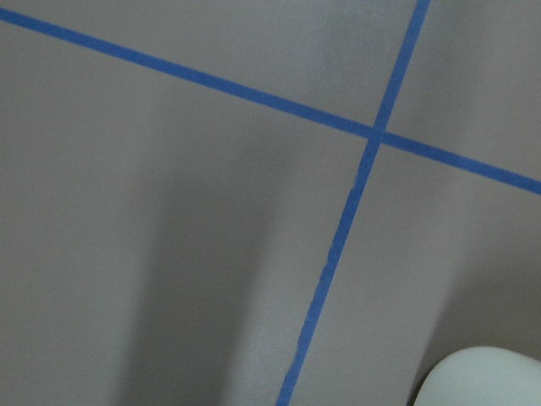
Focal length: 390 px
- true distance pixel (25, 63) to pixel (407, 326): 381 millimetres.
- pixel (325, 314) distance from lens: 317 millimetres.
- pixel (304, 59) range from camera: 313 millimetres.
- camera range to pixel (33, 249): 327 millimetres.
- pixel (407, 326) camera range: 314 millimetres.
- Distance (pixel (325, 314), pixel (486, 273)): 131 millimetres.
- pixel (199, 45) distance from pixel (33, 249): 219 millimetres.
